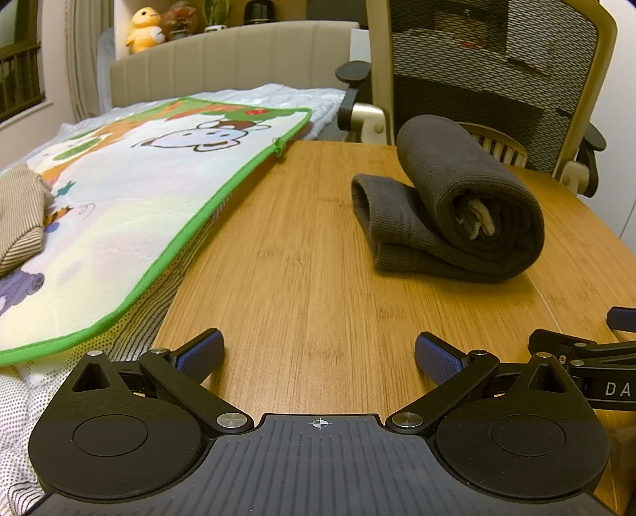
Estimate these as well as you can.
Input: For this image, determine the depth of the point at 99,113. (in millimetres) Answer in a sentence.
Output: It's 1670 mm away.
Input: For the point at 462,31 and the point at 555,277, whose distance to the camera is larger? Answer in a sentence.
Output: It would be the point at 462,31.
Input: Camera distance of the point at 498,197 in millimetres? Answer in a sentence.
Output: Its depth is about 155 mm.
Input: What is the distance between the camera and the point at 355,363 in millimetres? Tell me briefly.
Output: Looks like 144 mm.
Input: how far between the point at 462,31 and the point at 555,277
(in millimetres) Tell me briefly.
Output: approx 418 mm
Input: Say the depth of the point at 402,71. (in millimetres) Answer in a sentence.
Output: It's about 443 mm away.
